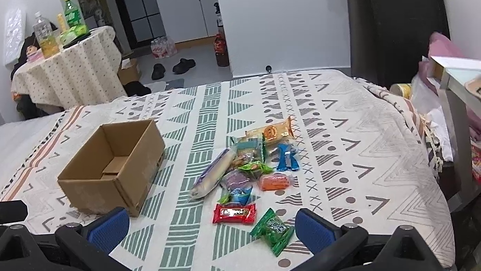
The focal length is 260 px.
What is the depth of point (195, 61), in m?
2.43
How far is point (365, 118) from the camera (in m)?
0.52
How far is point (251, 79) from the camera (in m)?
0.84
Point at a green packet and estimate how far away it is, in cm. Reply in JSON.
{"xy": [274, 229], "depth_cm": 35.1}
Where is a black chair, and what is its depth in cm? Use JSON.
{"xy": [393, 22], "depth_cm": 58.2}
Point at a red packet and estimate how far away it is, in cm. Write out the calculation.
Position in the image: (233, 213)
Opposite edges: (213, 214), (256, 214)
Size in the image = 256 - 213 = 43 px
True size ≈ 7.1 cm
Depth = focal length * true size / size in the image = 260 * 7.1 / 43 = 42.9 cm
